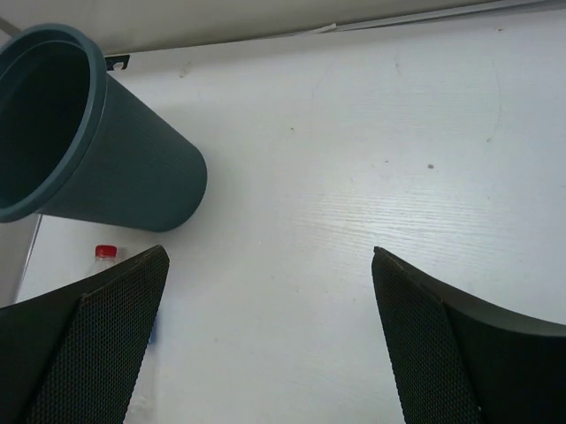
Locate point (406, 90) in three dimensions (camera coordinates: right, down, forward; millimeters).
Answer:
(170, -176, 476)

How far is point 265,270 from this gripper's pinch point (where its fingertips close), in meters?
0.346

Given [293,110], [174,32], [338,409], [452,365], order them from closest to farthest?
[452,365]
[338,409]
[293,110]
[174,32]

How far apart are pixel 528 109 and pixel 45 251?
32.32 inches

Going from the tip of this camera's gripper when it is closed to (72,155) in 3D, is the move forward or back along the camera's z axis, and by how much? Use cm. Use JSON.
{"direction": "forward", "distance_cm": 17.4}

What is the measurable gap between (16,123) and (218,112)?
0.283 metres

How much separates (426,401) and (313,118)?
0.470 m

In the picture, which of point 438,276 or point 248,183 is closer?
point 438,276

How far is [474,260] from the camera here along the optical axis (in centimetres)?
39.9

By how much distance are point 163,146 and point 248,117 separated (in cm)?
16.6

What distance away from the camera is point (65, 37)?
0.385m

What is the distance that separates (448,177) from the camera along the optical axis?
0.430 metres

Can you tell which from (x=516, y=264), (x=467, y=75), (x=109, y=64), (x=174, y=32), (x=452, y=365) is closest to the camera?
(x=452, y=365)

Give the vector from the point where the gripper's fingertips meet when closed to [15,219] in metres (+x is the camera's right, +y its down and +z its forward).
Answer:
(-0.260, -0.014, 0.191)

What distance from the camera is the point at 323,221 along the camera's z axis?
0.477 metres

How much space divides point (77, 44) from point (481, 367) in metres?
0.464

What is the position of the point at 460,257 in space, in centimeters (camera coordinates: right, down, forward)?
(20.8, 4.7, 40.5)

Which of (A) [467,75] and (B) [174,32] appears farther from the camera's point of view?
(B) [174,32]

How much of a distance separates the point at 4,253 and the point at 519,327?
0.891 metres

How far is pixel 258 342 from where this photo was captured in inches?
18.48

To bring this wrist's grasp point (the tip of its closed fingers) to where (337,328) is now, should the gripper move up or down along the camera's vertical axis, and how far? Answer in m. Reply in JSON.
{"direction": "down", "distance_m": 0.123}

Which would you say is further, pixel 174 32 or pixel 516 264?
pixel 174 32

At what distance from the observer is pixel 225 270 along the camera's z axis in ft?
1.683

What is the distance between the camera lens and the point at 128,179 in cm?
40.8

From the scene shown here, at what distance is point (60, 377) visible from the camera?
81 millimetres

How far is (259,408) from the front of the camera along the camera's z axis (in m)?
0.448

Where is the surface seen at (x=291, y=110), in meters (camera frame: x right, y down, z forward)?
(0.013, -0.165, 0.536)
